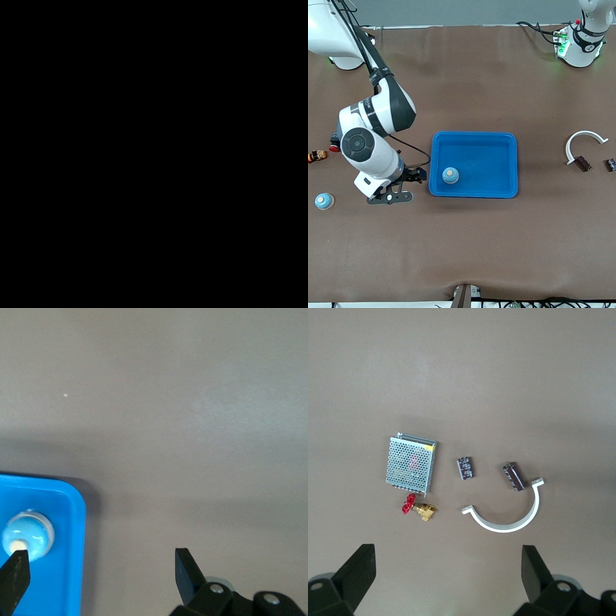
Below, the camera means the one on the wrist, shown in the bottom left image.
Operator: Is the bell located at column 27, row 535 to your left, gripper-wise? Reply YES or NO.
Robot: YES
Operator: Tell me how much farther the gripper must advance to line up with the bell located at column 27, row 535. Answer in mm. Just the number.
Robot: 139
